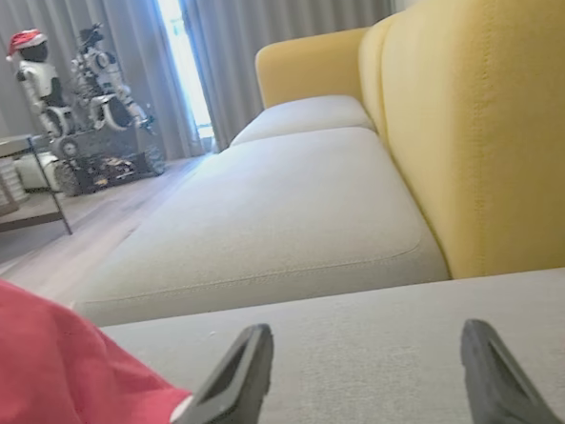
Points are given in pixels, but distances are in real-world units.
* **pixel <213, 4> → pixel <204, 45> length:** 0.3 m.
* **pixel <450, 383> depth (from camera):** 0.3 m.
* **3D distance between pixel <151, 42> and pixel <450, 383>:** 3.9 m.
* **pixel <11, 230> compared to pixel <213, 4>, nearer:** Pixel <11, 230>.
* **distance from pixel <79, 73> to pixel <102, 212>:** 1.3 m.
